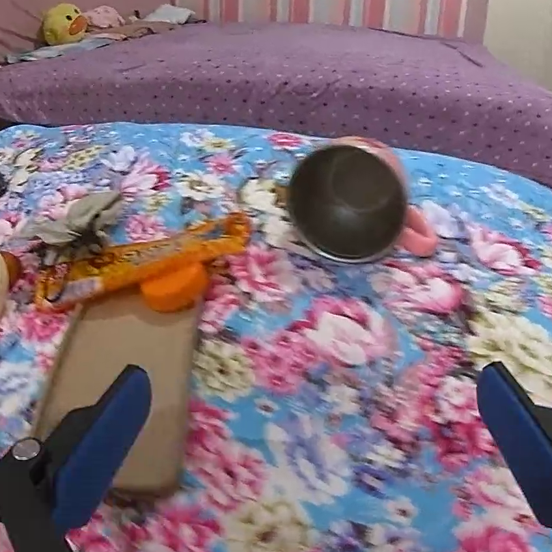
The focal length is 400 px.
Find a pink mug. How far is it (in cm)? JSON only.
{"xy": [357, 211], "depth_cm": 28.1}
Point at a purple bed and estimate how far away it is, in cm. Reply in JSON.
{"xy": [311, 81], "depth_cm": 88.2}
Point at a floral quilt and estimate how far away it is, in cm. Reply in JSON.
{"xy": [344, 342], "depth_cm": 20.3}
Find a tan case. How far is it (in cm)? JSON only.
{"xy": [128, 343], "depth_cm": 19.1}
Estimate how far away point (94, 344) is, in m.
0.188
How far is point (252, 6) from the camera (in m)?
2.495
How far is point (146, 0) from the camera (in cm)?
221.7
